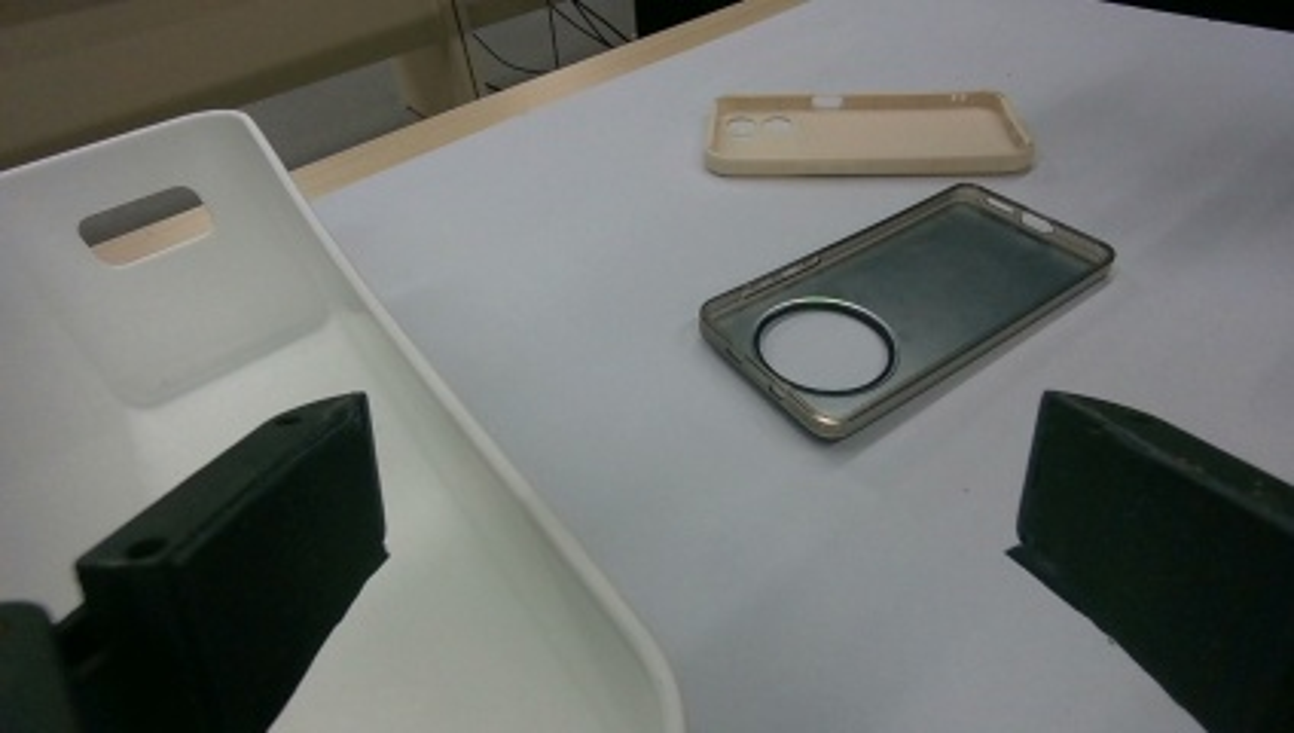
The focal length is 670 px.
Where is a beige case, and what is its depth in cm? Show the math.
Pixel: (779, 132)
Opposite edges: (709, 132), (1026, 132)
Size in the image = 1026 − 709 = 317 px
Physical size ≈ 17.1 cm
Distance from the camera = focal length × physical size ÷ size in the image = 670 × 17.1 ÷ 317 = 36.1 cm
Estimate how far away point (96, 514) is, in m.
0.230
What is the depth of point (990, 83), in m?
0.414
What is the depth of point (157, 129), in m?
0.230
